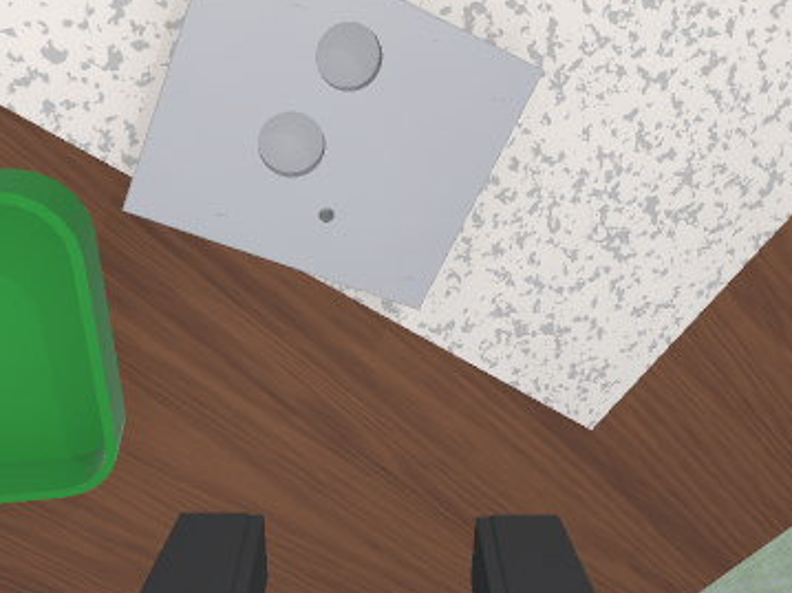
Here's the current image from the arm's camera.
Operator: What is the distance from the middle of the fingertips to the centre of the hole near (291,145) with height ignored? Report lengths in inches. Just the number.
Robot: 0.6
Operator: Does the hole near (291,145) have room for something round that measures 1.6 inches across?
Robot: nope
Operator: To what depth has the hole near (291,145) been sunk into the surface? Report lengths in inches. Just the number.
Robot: 0.2
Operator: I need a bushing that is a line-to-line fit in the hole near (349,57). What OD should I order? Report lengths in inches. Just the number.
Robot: 0.8
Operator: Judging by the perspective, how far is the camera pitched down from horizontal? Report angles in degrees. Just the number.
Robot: 60
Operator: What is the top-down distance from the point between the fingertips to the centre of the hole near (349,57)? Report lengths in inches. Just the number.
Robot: 1.8
